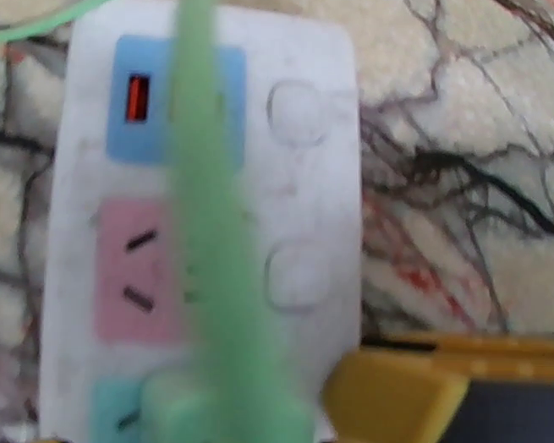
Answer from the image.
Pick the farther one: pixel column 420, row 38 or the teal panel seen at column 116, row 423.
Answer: Pixel column 420, row 38
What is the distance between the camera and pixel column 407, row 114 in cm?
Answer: 19.1 cm
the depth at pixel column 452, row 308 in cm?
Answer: 18.4 cm
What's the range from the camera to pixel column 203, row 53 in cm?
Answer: 13.7 cm
